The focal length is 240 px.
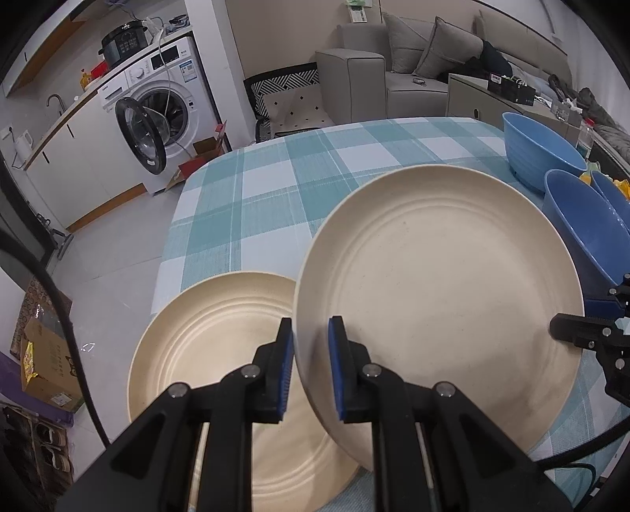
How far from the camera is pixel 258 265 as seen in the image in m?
0.235

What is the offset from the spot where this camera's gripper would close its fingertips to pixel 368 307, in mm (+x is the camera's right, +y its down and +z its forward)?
(33, -8, 7)

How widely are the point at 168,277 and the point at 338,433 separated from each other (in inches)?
9.57

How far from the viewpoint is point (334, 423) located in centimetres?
9.5

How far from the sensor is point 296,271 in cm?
22.3

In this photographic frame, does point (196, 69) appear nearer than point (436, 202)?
No

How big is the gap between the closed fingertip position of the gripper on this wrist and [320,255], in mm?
39

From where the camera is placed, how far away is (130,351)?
66.8 cm

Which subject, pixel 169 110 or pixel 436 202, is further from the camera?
pixel 169 110

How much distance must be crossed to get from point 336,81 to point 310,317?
1307 mm

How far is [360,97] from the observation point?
0.905m

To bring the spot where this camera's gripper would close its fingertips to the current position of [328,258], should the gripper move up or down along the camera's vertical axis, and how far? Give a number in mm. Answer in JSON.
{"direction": "up", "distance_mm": 36}

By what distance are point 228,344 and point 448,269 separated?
0.172 meters

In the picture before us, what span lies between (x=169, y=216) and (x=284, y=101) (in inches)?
45.68

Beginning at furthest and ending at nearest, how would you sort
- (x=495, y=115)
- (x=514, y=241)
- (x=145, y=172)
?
1. (x=145, y=172)
2. (x=495, y=115)
3. (x=514, y=241)

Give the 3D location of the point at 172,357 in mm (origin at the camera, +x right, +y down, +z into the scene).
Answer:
(-123, 84, 174)

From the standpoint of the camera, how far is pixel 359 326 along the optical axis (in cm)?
13.5

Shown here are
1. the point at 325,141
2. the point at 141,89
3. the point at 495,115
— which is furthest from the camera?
the point at 141,89

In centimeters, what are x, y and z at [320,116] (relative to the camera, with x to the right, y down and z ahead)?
(5.5, -109.0, 158.6)

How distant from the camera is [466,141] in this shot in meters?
0.344

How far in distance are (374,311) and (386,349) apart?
0.024 m

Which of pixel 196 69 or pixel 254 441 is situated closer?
pixel 254 441

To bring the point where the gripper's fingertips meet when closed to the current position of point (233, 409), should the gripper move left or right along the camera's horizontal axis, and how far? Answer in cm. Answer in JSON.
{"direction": "left", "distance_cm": 2.2}

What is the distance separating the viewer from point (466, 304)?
124 millimetres

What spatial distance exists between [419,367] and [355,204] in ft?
0.345

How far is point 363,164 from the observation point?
0.319 m

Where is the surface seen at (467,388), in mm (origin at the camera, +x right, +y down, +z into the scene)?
(90, 74, 105)
